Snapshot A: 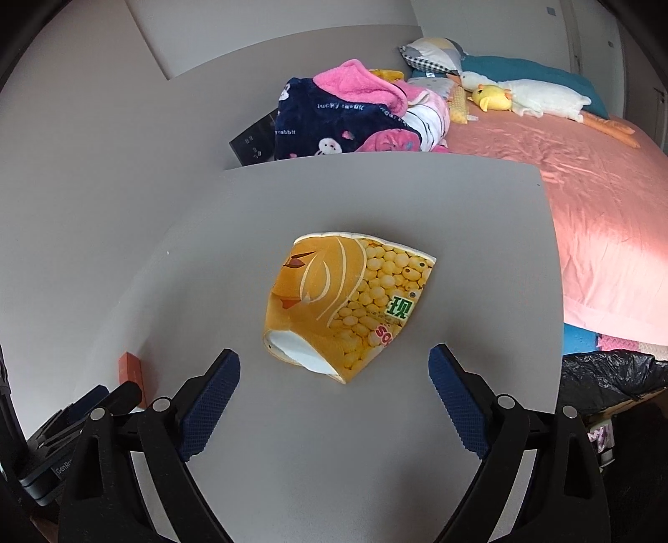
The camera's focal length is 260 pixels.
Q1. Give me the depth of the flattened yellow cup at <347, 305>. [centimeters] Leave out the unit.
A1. 13.5

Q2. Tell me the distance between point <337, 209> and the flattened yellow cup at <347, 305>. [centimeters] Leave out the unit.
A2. 11.7

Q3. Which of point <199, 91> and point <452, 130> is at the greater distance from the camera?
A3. point <452, 130>

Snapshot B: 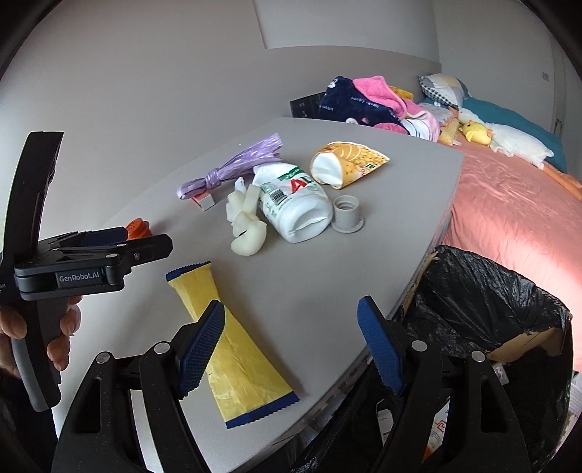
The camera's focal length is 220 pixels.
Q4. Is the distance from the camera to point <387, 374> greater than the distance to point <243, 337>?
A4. No.

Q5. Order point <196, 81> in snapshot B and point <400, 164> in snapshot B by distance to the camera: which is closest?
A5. point <400, 164> in snapshot B

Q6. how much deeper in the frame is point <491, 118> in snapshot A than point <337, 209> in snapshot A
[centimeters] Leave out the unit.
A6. 55.8

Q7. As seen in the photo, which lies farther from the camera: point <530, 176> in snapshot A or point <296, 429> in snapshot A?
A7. point <530, 176> in snapshot A

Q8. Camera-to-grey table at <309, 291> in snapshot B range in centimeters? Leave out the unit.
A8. 17.3

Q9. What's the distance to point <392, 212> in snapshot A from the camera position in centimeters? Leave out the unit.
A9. 19.9

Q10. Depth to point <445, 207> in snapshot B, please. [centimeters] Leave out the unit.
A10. 20.7

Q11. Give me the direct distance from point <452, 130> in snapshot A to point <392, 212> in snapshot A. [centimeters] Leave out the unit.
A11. 86.6

